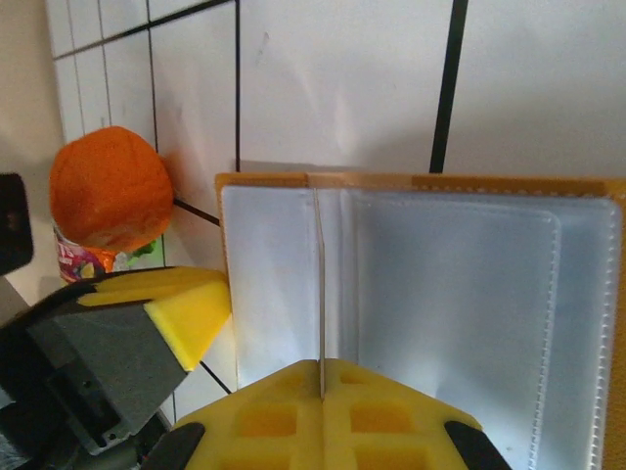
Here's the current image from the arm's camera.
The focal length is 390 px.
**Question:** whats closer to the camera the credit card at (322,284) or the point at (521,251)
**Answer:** The point at (521,251)

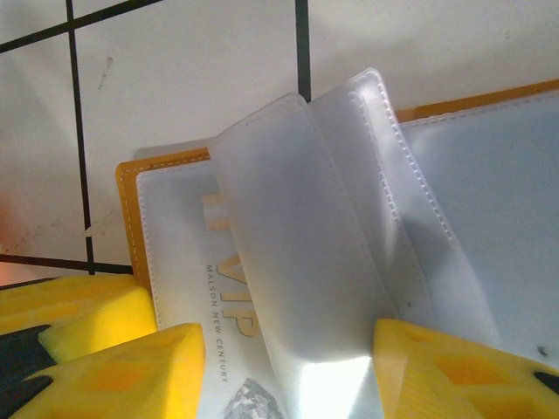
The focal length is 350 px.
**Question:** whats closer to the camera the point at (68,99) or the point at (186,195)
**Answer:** The point at (186,195)

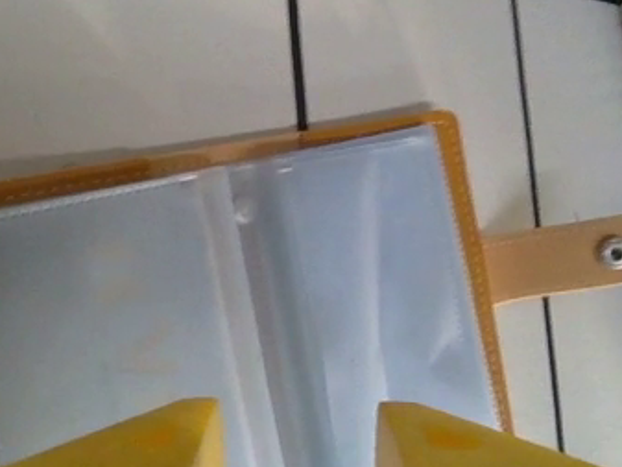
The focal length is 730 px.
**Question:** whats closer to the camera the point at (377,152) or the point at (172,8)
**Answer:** The point at (172,8)

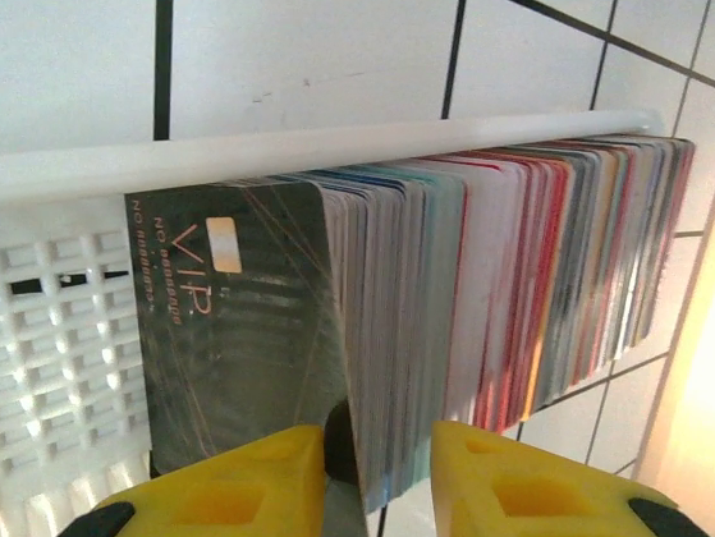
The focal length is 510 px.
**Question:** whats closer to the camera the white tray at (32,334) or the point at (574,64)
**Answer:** The white tray at (32,334)

